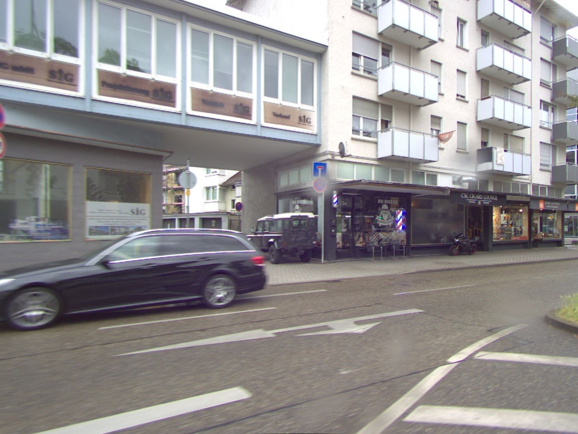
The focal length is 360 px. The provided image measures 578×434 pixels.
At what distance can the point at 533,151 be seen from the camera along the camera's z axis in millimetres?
23683

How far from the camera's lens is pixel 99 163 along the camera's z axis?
12.5 metres

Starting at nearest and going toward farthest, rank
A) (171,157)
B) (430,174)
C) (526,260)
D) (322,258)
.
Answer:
(322,258) → (526,260) → (430,174) → (171,157)

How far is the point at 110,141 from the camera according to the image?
40.7 feet

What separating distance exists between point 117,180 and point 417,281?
16.8 m

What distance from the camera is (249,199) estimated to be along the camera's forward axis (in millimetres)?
22493

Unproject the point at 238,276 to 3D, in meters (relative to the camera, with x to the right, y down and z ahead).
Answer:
(-0.99, 1.14, 7.10)

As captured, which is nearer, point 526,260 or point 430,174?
point 526,260

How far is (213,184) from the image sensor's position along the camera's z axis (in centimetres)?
4083

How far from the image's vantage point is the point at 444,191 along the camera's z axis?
18964 mm

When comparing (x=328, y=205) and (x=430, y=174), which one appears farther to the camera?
(x=430, y=174)

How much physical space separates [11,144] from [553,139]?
102ft

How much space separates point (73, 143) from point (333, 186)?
964 centimetres

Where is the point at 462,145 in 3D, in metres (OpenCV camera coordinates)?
(9.85, -3.92, 19.87)

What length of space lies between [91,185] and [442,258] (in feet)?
58.0

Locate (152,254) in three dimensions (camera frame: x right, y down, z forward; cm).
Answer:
(-234, 63, 623)

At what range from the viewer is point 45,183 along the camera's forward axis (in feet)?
37.2

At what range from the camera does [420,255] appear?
55.6ft

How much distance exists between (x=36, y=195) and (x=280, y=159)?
10.5 m

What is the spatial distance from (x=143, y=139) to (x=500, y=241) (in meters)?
21.3

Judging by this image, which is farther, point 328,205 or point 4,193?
point 328,205

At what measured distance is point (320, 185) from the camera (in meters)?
14.8

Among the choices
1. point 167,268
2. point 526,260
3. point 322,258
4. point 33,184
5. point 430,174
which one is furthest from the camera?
point 430,174
